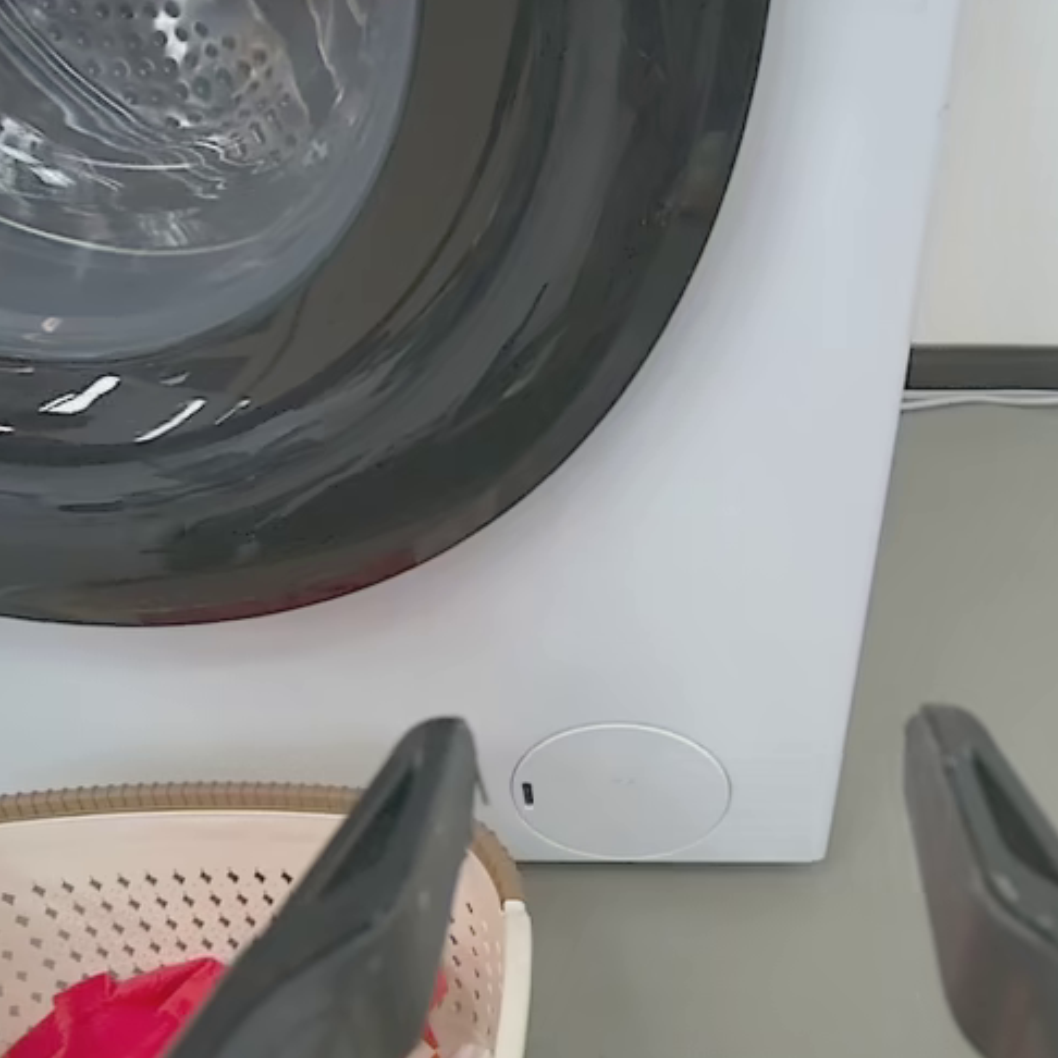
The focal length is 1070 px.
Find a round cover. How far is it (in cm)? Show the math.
Location: (625, 791)
Endpoints: (514, 791), (730, 791)
Span in the image = 730 - 514 = 216 px
Real span ≈ 10.1 cm
Distance from the camera = focal length × real span / span in the image = 1070 × 10.1 / 216 = 50.0 cm
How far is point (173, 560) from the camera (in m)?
0.391
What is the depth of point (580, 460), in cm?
38.3
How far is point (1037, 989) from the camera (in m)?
0.075
